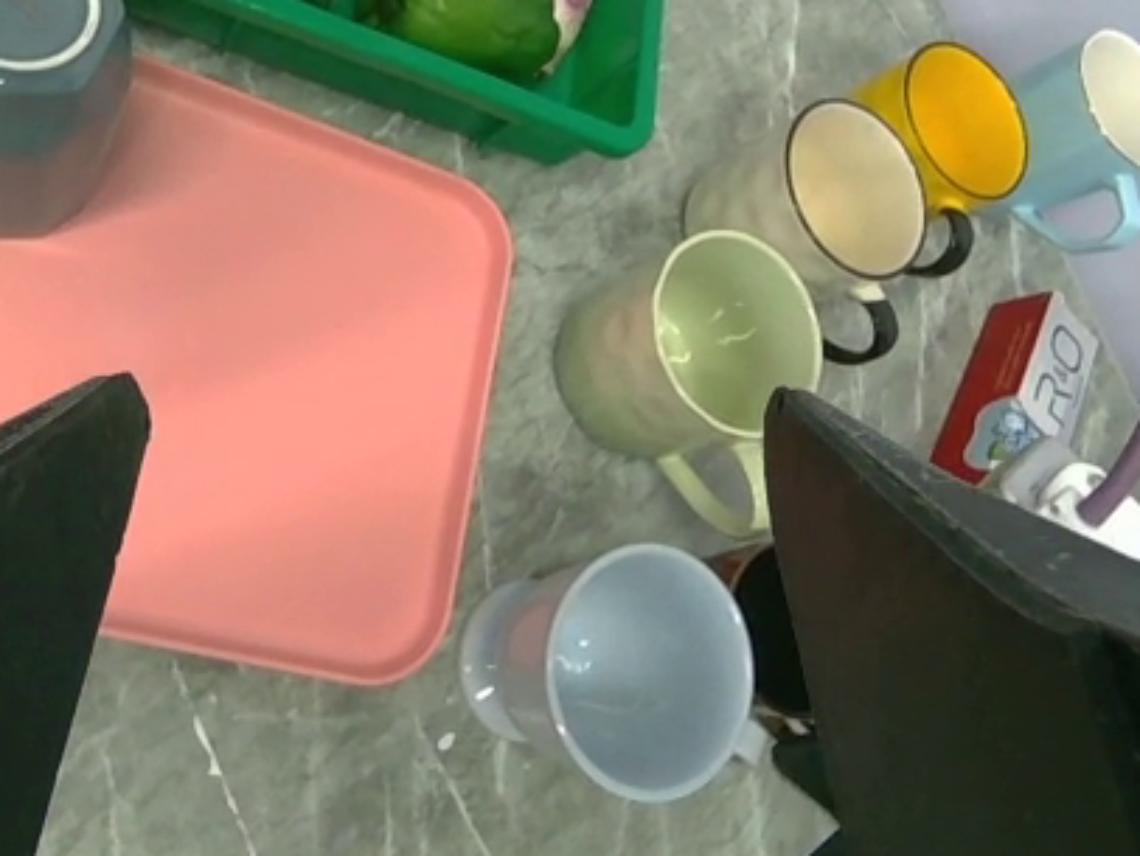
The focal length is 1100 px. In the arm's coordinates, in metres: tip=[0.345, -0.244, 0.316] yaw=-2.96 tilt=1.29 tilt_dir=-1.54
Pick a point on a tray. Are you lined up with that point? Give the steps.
Tray: at (293, 282)
Where the gripper would land if lowered straight down: (99, 585)
Offset right in the picture: about 0.061 m
Offset up in the picture: about 0.126 m
Picture right, in the arm's axes = (cos(yaw), sin(yaw)) = (cos(-2.96), sin(-2.96)) = (-0.984, -0.181)
Picture up, in the arm's axes = (-sin(yaw), cos(yaw)) = (0.181, -0.984)
Move = offset right * picture right + offset up * picture up = 0.061 * (-0.984, -0.181) + 0.126 * (0.181, -0.984) = (-0.037, -0.135) m
Goal = tip + move = (0.345, -0.244) + (-0.037, -0.135) = (0.308, -0.379) m
Length of the move = sqrt((-0.037)^2 + (-0.135)^2) = 0.140 m
Lined up (within 0.02 m)? 0.140 >= 0.02, so no
